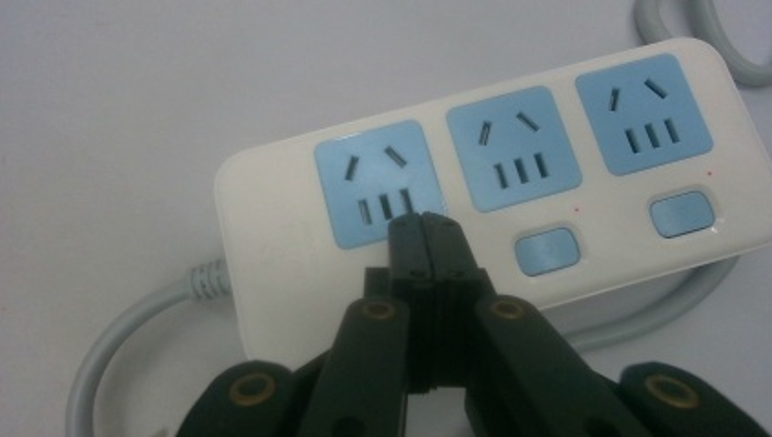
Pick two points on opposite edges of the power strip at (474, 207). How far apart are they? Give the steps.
Actual size: about 16.2 cm
Edge pixels: (230, 270), (756, 136)
Size in the image = sqrt((756 - 230)^2 + (270 - 136)^2) = 543 px
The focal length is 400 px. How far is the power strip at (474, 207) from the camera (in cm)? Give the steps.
Distance = focal length * actual size / size in the image = 400 * 16.2 / 543 = 11.9 cm
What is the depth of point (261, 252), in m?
0.116
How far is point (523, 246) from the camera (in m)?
0.114
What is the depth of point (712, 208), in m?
0.115
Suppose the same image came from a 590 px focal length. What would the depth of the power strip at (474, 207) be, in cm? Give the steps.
Distance = focal length * actual size / size in the image = 590 * 16.2 / 543 = 17.6 cm
